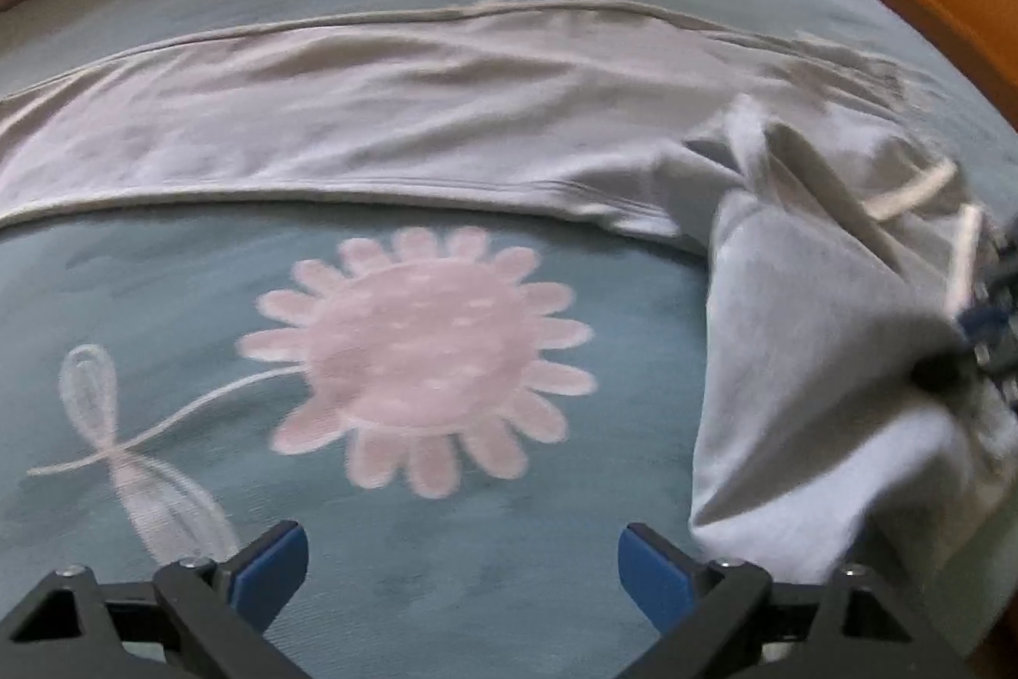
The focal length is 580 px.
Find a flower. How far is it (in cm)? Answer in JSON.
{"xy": [416, 354], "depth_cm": 23.4}
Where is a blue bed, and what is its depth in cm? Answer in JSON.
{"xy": [48, 306], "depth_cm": 23.3}
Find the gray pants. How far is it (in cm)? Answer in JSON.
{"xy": [348, 106], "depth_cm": 30.7}
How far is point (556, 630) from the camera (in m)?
0.187
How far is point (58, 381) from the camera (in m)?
0.216
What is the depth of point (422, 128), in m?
0.296
